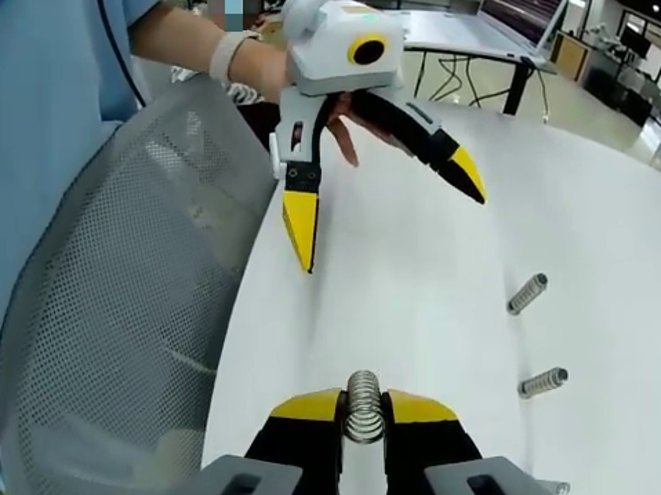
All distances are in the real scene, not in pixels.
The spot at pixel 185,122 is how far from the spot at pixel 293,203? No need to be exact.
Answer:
~0.19 m
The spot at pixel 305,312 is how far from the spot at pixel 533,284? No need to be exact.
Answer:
~0.20 m
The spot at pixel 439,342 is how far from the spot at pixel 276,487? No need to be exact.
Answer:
~0.21 m
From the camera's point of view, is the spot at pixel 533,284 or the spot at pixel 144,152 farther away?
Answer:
the spot at pixel 144,152
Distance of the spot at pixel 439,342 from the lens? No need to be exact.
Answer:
~0.23 m
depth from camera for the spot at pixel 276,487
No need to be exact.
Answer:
~0.05 m
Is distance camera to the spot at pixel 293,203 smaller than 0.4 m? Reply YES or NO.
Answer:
YES
